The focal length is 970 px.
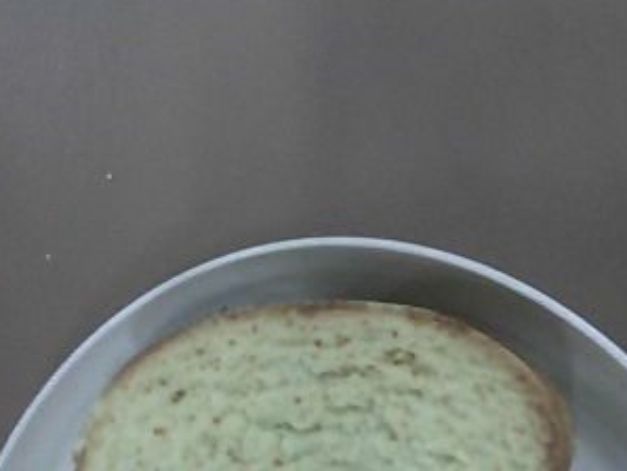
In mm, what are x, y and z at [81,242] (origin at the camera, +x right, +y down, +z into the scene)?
(-68, 2, 293)

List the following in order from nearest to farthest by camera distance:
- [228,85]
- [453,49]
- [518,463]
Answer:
[518,463]
[453,49]
[228,85]

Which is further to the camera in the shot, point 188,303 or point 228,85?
point 228,85

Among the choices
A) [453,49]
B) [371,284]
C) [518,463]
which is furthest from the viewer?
[453,49]

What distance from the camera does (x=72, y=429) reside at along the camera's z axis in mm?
255

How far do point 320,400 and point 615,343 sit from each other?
7.2 cm

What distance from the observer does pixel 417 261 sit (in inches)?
8.57

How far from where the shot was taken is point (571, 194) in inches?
9.02

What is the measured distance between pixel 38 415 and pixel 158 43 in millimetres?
113

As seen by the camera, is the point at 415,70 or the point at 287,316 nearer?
the point at 287,316

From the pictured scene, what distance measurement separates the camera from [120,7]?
302 millimetres

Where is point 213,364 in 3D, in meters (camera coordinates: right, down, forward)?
(-0.021, 0.027, 0.205)

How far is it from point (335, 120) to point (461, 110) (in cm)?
3.6

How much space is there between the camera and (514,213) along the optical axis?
0.769 ft

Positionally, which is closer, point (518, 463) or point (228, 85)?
point (518, 463)

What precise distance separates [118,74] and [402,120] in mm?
96

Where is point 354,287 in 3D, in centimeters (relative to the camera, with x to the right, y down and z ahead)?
(1.0, 1.2, 22.9)

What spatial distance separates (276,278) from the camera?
238 mm

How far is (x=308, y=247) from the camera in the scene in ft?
0.756

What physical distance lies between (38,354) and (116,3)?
109 mm

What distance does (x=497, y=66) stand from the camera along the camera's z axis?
0.242 m

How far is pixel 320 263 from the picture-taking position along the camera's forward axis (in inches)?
9.09

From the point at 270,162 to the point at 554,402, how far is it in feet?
0.365
